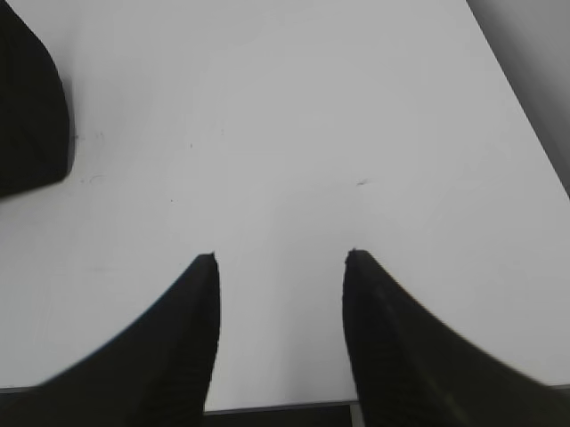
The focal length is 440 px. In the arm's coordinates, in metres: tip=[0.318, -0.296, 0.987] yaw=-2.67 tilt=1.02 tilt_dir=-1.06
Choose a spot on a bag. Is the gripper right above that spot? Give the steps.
Bag: pixel (27, 116)
Spot straight below the gripper: (295, 408)
Gap right in the image ≈ -0.213 m
Gap up in the image ≈ 0.213 m
Image right, in the arm's axes = (cos(yaw), sin(yaw)) = (cos(-2.67), sin(-2.67)) = (-0.891, -0.454)
Image up, in the arm's axes = (-sin(yaw), cos(yaw)) = (0.454, -0.891)
Move = gap right * image right + gap up * image up = -0.213 * (-0.891, -0.454) + 0.213 * (0.454, -0.891) = (0.286, -0.093) m
New position = tip + move = (0.318, -0.296) + (0.286, -0.093) = (0.604, -0.389) m
Length of the move = sqrt(0.286^2 + (-0.093)^2) = 0.301 m
Lined up (within 0.02 m)? 0.301 >= 0.02, so no
